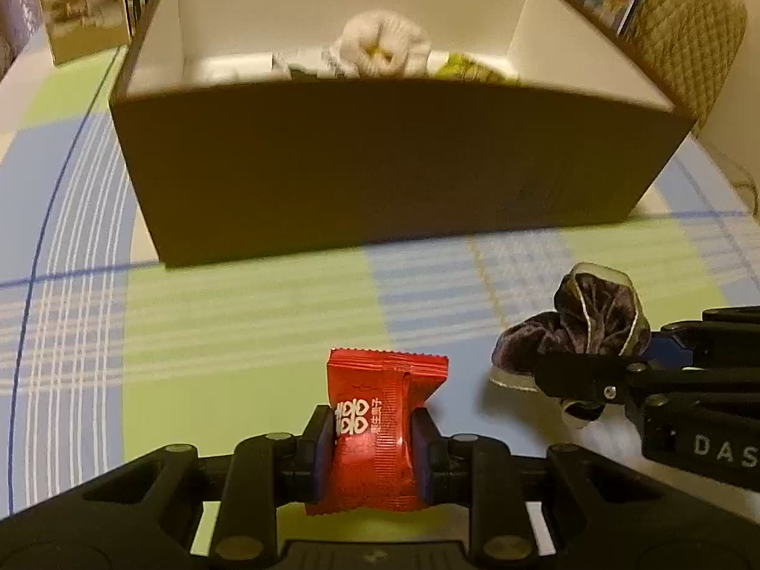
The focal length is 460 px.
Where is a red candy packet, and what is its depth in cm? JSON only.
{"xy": [378, 438], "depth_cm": 14.0}
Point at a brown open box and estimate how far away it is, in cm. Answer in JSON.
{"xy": [387, 180], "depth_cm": 23.7}
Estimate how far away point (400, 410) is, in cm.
14.5
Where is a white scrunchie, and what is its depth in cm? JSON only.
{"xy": [381, 48], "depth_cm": 34.4}
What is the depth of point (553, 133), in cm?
22.8
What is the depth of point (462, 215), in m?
0.28
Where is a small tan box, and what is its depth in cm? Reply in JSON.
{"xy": [77, 2], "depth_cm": 30.1}
